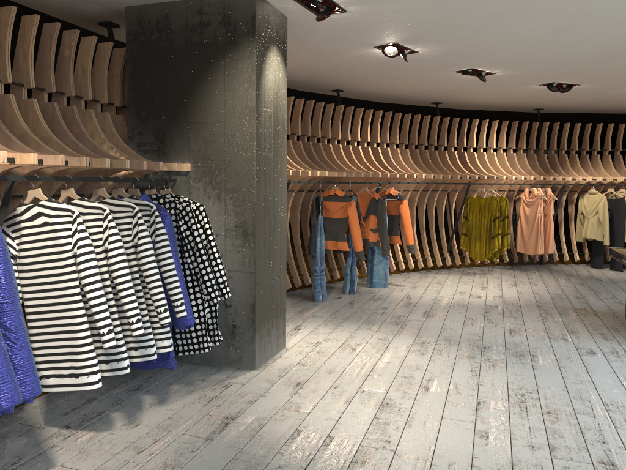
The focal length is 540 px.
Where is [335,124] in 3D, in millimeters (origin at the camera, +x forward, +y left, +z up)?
(7697, -326, 1435)

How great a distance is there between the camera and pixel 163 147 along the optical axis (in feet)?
13.8

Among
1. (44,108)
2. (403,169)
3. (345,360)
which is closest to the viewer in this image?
(44,108)

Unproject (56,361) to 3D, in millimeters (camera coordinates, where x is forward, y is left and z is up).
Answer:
(2907, 1375, -727)

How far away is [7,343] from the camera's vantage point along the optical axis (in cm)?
238

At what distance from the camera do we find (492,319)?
18.8ft

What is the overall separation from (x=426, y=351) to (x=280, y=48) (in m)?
2.78

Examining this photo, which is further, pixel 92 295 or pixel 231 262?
pixel 231 262

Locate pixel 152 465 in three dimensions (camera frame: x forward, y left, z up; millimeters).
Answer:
(2712, 803, -1198)

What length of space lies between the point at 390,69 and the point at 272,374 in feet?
13.3

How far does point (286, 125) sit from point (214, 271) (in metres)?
1.42

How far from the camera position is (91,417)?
128 inches

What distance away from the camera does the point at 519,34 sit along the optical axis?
4.93 meters

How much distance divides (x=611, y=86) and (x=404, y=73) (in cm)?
310

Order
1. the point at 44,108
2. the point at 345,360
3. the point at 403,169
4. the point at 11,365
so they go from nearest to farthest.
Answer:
the point at 11,365, the point at 44,108, the point at 345,360, the point at 403,169

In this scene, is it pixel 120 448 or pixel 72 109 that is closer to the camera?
pixel 120 448

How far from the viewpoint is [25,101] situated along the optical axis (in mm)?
3649

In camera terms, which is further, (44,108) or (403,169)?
(403,169)

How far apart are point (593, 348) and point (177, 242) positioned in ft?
11.9

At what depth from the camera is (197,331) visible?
3799 mm

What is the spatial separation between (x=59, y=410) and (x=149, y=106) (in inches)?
89.3

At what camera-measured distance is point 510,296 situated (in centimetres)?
689

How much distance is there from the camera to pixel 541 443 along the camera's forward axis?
2977 millimetres
